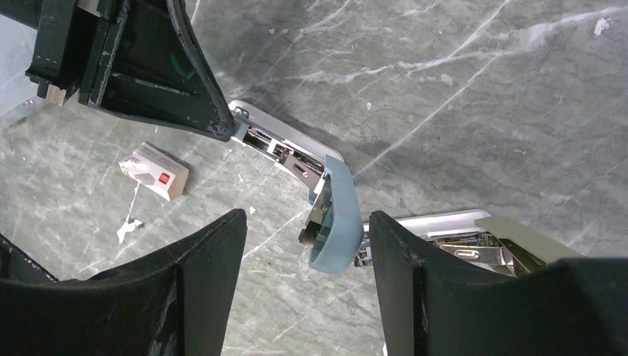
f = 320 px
[request] Pick the farther one: pixel 346,144 or pixel 209,119.
A: pixel 346,144 B: pixel 209,119
[reply] A: pixel 346,144
[request] Estimate depth: pixel 297,277.
A: 27.8 centimeters B: 58.5 centimeters C: 13.2 centimeters D: 123.0 centimeters
[reply] A: 27.8 centimeters
[request] From the camera, how far is pixel 365,108?
A: 23.4 centimeters B: 11.0 centimeters
[reply] A: 23.4 centimeters
[request] Determine whether pixel 330,164 or pixel 597,286 is closer to the camera.
A: pixel 330,164 B: pixel 597,286
[reply] B: pixel 597,286
